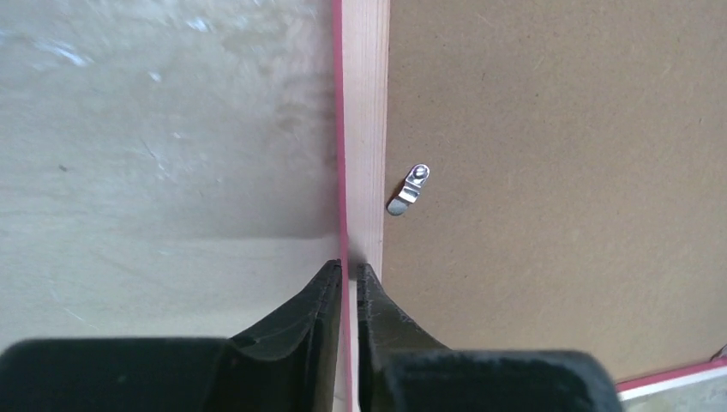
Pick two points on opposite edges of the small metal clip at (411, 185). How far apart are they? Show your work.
Physical span ≈ 2.6 cm
Edge pixels: (392, 215), (426, 165)
Span in the image = √((426 - 392)² + (215 - 165)²) = 60 px
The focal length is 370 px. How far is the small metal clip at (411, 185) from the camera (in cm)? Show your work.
Depth = focal length · physical span / span in the image = 370 · 2.6 / 60 = 16.0 cm
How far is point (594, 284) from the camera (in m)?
0.220
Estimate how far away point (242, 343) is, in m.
0.071
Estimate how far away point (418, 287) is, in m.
0.188
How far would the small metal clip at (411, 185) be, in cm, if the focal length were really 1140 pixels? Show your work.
Depth = focal length · physical span / span in the image = 1140 · 2.6 / 60 = 49.4 cm
